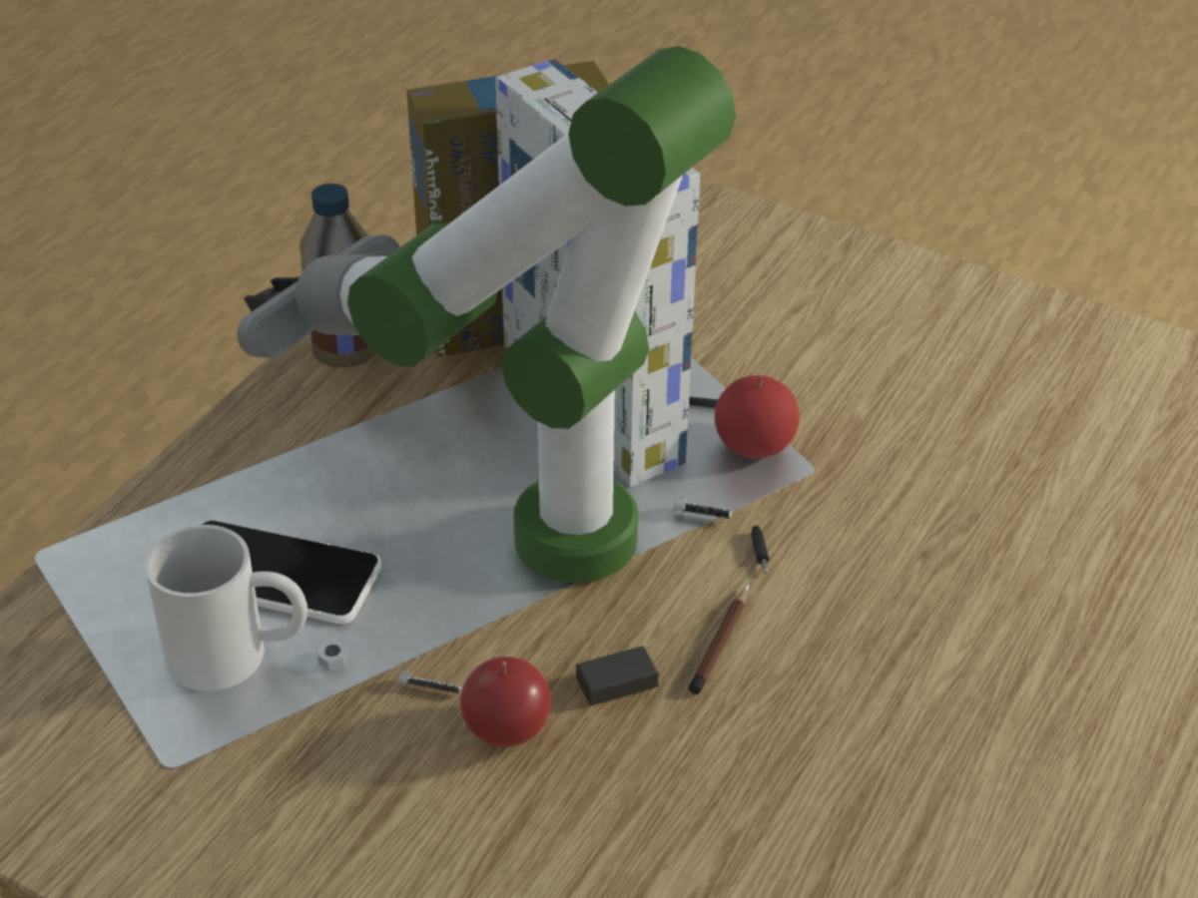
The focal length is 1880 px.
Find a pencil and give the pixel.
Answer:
(718, 644)

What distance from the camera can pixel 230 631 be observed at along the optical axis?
1.308 metres

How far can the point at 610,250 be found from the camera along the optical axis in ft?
3.997

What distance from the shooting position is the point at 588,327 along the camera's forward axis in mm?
1273

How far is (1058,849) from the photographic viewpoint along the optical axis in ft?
4.070

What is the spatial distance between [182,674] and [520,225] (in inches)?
16.01

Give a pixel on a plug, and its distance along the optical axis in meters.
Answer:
[760, 547], 1.442 meters

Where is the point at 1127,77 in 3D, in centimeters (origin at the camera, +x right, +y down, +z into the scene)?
(100.8, -70.9, 358.4)

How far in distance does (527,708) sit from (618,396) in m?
0.297

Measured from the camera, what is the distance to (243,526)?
4.775ft

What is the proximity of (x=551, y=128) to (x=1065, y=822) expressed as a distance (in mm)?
615

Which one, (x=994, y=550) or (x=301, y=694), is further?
(x=994, y=550)

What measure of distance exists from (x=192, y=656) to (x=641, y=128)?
1.626 ft

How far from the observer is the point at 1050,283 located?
3076mm

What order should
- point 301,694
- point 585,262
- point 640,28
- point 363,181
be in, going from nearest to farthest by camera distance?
point 585,262 → point 301,694 → point 363,181 → point 640,28

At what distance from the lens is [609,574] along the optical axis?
1.422 meters

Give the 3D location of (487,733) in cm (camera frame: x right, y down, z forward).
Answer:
(-7.5, 19.3, 127.5)

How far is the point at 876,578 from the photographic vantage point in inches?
56.34
